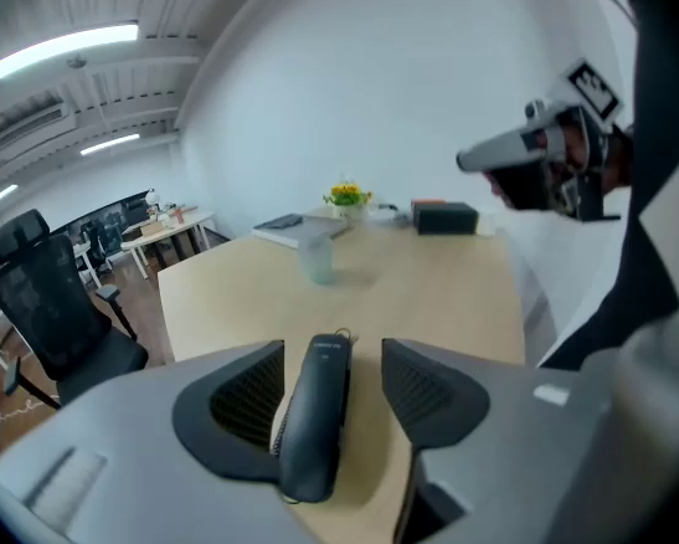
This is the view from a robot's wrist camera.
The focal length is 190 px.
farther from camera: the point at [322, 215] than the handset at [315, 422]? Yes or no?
Yes.

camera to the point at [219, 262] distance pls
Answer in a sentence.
The point at [219, 262] appears at a camera distance of 23.0 inches.

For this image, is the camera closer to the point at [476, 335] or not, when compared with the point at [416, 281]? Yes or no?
Yes.

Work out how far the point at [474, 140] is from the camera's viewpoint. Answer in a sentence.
Along the camera's viewing axis, the point at [474, 140] is 21.5 inches out.

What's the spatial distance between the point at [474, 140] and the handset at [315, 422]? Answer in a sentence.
The distance of the point at [474, 140] from the handset at [315, 422] is about 37.2 inches.

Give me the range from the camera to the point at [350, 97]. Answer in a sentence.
The range from the camera to the point at [350, 97] is 28.9 inches.

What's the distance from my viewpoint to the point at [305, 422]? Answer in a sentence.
The estimated depth of the point at [305, 422] from the camera is 5.7 inches.

